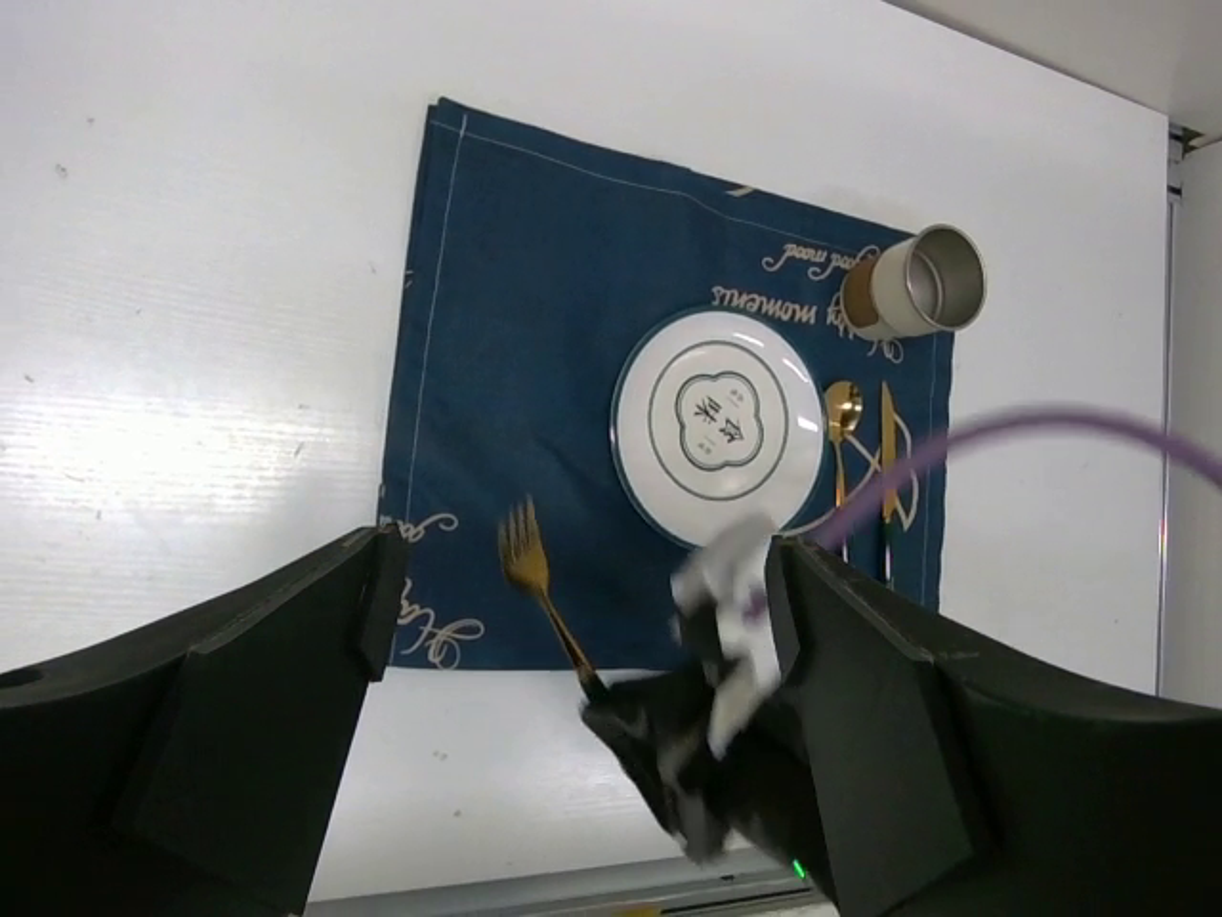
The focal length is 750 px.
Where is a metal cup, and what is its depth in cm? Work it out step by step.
Position in the image: (923, 287)
Edges: (843, 291), (983, 273)
Apparent span = sqrt((983 - 843)**2 + (291 - 273)**2) = 141 px
Actual span ~ 10.1 cm
Distance from the camera = focal length * actual span / apparent span = 750 * 10.1 / 141 = 53.7 cm
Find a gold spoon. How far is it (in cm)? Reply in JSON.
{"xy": [842, 396], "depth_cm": 59.6}
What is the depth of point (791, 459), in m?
0.574
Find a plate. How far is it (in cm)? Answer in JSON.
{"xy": [718, 430], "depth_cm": 55.4}
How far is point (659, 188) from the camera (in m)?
0.542
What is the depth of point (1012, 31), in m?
0.659
